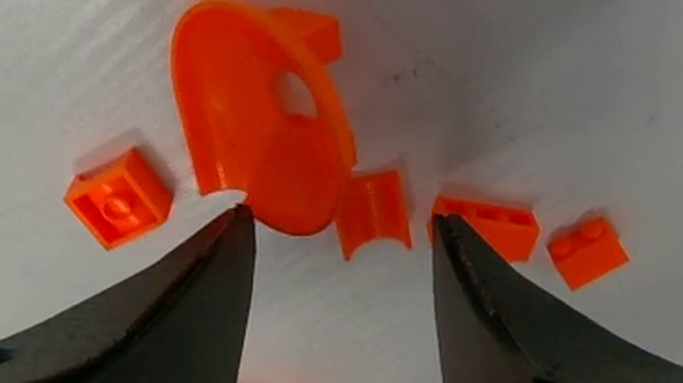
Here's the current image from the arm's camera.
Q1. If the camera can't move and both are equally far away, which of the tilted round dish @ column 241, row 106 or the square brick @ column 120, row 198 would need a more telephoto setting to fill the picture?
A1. the square brick

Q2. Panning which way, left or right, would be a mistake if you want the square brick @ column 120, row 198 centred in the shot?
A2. right

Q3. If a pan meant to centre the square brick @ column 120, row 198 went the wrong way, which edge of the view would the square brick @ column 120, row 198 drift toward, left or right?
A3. left

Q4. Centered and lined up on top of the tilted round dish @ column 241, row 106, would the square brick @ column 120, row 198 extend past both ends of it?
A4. no

